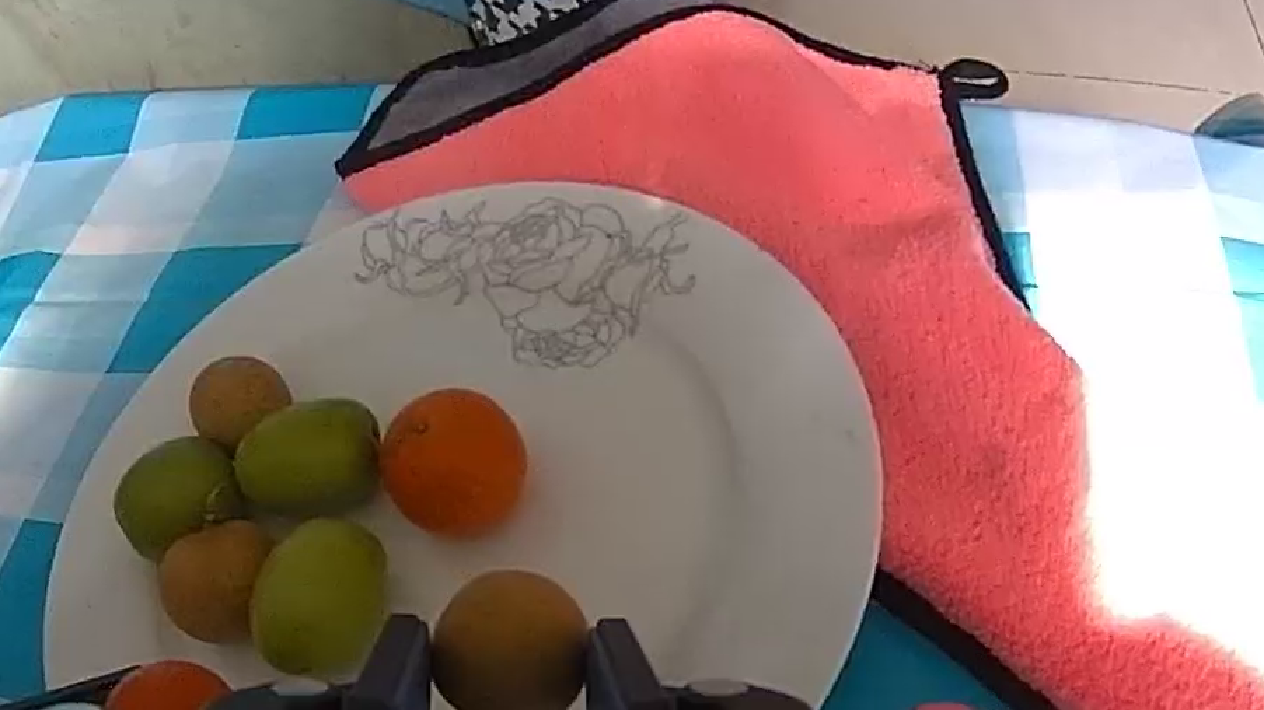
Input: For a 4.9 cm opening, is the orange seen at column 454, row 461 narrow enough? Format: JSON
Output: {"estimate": true}
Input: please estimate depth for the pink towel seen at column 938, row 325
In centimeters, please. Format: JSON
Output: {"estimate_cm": 20.8}
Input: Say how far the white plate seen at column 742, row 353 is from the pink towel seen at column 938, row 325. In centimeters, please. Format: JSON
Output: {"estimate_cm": 4.7}
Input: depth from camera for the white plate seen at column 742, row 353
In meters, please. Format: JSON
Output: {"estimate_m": 0.236}
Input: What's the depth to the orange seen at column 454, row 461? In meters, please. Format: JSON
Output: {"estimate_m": 0.224}
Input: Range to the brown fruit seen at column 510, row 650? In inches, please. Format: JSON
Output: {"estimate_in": 5.4}
